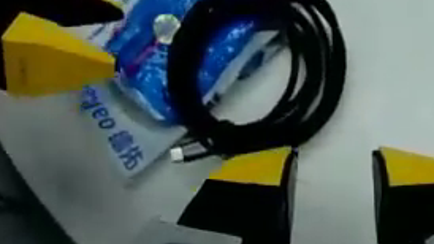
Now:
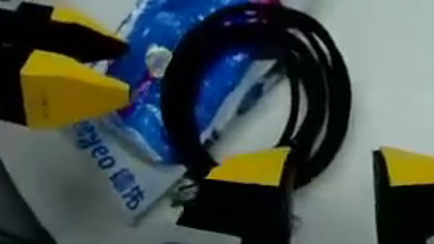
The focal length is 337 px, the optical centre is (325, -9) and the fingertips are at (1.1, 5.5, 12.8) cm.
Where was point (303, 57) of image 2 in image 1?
[304, 29]
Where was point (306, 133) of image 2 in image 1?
[304, 95]
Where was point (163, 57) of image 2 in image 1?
[171, 25]
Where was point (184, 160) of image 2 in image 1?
[185, 122]
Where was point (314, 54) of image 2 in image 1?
[314, 27]
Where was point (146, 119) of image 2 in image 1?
[149, 81]
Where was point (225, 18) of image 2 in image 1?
out of view
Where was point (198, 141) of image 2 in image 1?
[201, 103]
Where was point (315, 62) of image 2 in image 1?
[315, 34]
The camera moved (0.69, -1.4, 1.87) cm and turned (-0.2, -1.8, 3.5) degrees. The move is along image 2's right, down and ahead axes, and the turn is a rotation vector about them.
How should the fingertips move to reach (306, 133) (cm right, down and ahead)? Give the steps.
In image 1: (304, 95)
Lens distortion: too large to triangulate
Depth ≈ 15.3 cm
Right of the camera ≈ -0.9 cm
Down from the camera ≈ 6.9 cm
Offset = (right, down, depth) - fingertips = (-0.9, 6.9, 15.3) - (1.1, 5.5, 12.8) = (-2.0, 1.4, 2.5) cm
Between the fingers? no
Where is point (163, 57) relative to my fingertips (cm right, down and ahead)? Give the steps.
In image 1: (171, 25)
Lens distortion: too large to triangulate
Depth ≈ 19.0 cm
Right of the camera ≈ -10.1 cm
Down from the camera ≈ 4.1 cm
Offset = (right, down, depth) - fingertips = (-10.1, 4.1, 19.0) - (1.1, 5.5, 12.8) = (-11.2, -1.4, 6.2) cm
Between the fingers? no
